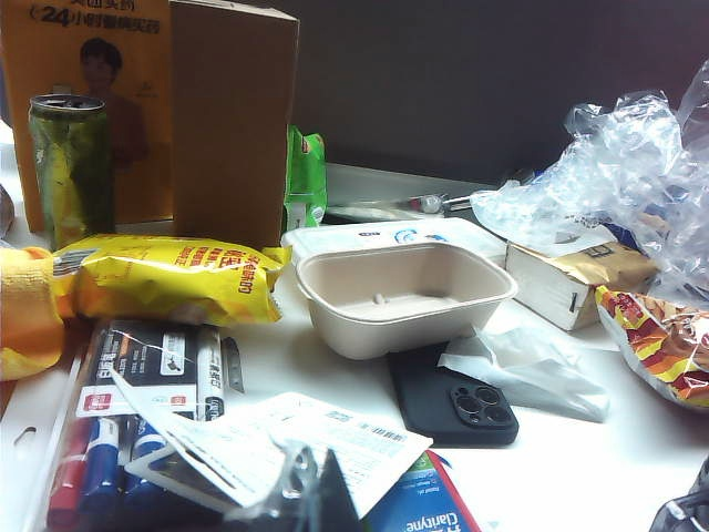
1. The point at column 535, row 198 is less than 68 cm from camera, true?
Yes.
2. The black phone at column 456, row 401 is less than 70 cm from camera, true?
Yes.
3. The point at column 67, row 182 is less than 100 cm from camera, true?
Yes.
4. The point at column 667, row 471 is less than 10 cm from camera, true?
No.
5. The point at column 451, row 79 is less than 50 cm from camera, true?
No.
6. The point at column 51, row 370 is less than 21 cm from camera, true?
No.
